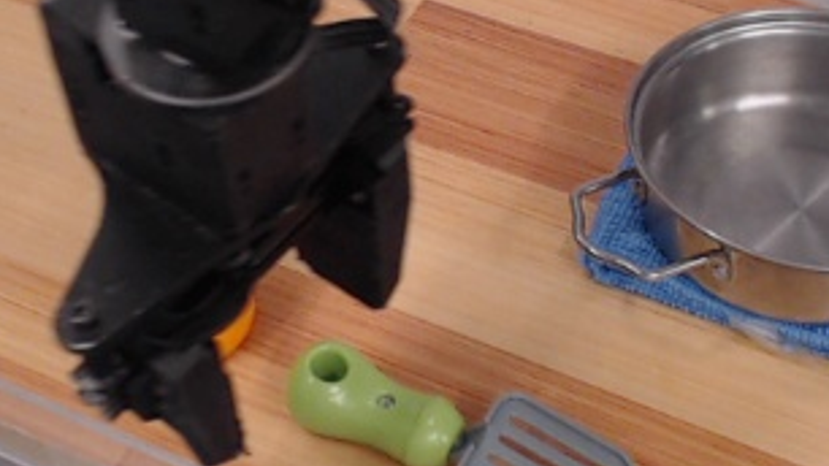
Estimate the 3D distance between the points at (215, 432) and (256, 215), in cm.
5.4
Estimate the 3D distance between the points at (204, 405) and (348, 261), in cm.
6.4
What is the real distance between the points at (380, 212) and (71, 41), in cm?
8.6
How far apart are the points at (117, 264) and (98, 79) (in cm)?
3.7
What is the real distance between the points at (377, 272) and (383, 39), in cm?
5.8
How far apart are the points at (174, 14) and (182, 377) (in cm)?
8.1
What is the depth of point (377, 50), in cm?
36.4
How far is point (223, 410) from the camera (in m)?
0.354
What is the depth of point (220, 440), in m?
0.361
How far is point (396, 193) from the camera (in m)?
0.373
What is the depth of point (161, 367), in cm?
33.0
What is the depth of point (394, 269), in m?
0.393
